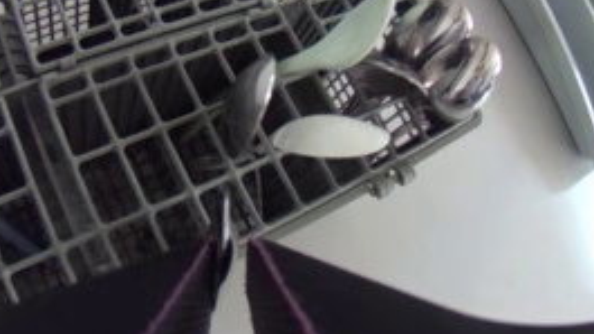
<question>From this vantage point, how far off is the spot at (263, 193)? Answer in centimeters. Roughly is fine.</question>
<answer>16 cm</answer>
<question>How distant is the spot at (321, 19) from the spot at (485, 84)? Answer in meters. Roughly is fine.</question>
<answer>0.07 m</answer>
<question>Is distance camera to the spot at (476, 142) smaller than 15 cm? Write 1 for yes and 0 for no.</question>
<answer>0</answer>
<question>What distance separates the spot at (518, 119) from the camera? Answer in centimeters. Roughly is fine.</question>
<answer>39 cm</answer>
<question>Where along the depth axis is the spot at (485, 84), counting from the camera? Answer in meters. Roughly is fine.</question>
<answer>0.18 m</answer>
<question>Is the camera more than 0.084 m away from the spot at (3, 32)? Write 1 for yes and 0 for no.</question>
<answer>1</answer>
